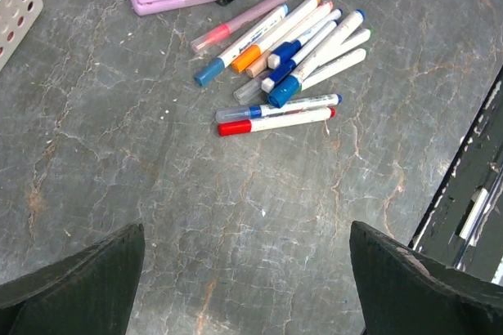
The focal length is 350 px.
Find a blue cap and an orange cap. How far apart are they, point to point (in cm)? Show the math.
Blue cap: pixel (212, 70), depth ≈ 32.8 cm
Orange cap: pixel (248, 56), depth ≈ 34.0 cm
Gap in the image plane ≈ 3.8 cm
Depth gap = 34.0 - 32.8 = 1.2 cm
Straight-line distance = √(gap in the image plane² + depth gap²) = √(3.8² + 1.2²) = 4.0 cm
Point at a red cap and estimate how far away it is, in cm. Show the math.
Location: (238, 127)
Opposite edges: (218, 130), (251, 125)
Size in the image = √((251 - 218)² + (130 - 125)²) = 33 px
Real size ≈ 3.2 cm
Distance = focal length · real size / size in the image = 350 · 3.2 / 33 = 33.9 cm
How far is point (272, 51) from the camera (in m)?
0.348
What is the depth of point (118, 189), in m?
0.310
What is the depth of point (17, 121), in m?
0.291
